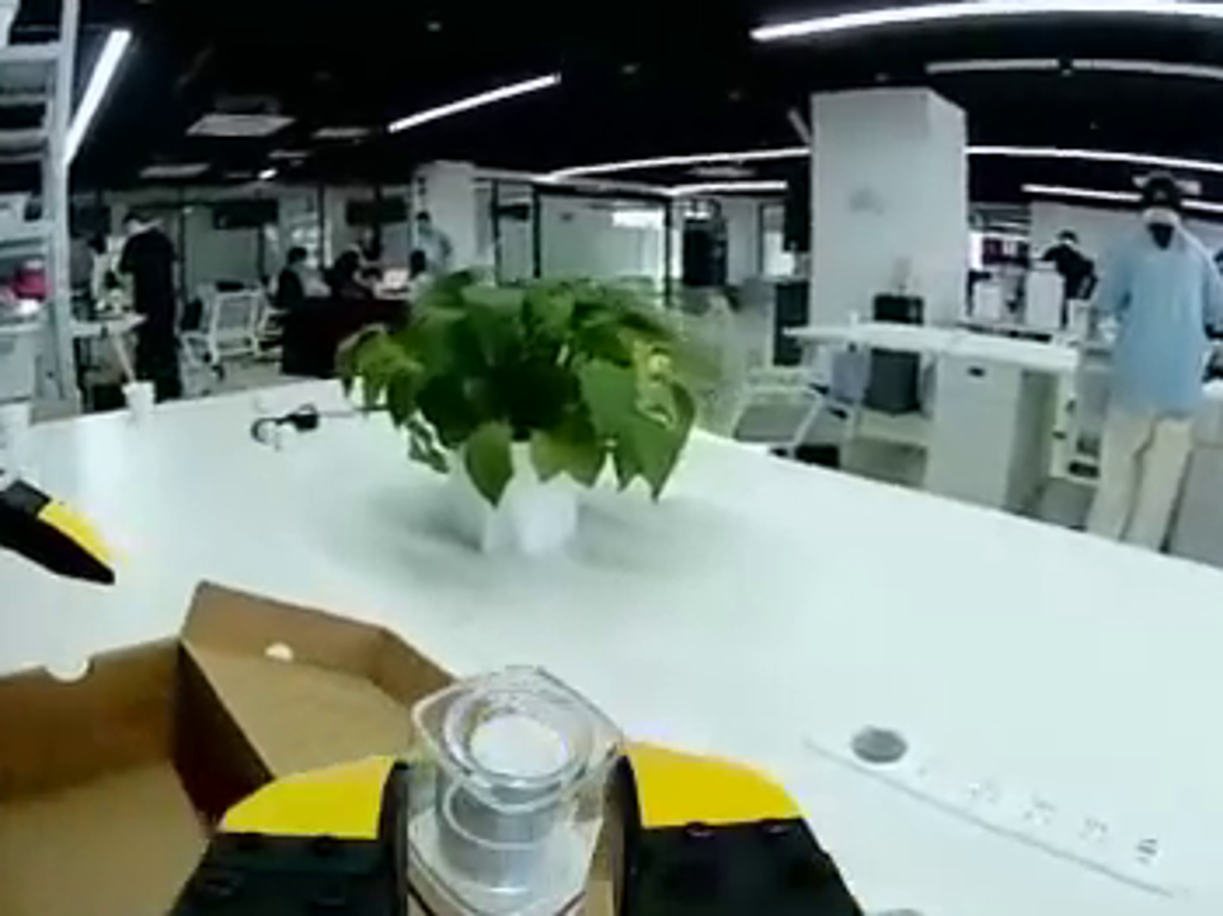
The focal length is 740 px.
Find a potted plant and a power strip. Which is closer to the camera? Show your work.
Potted plant: at (531, 388), depth ≈ 68.4 cm
Power strip: at (879, 754), depth ≈ 41.1 cm
Compare the depths: 41.1 < 68.4
Answer: power strip
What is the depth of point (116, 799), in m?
0.367
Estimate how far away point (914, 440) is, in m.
3.842
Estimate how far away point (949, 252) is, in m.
4.822
